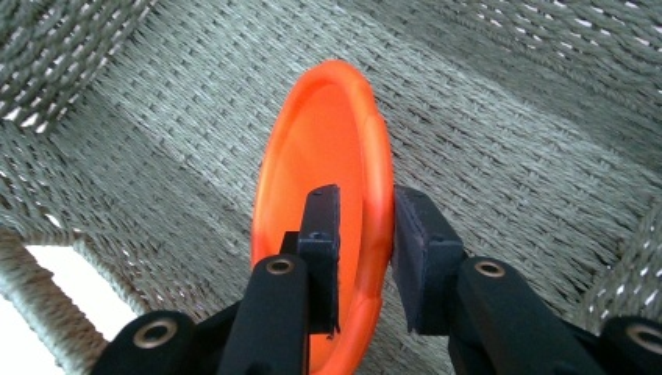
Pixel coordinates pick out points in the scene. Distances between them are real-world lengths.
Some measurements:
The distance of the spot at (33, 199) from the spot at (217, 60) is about 15.2 cm.
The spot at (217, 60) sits 26.4 cm from the camera.
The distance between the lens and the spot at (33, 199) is 18.6 cm.
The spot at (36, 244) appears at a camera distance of 15.5 cm.
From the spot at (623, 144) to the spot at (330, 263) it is 21.6 cm.
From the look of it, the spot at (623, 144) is 19.8 cm from the camera.
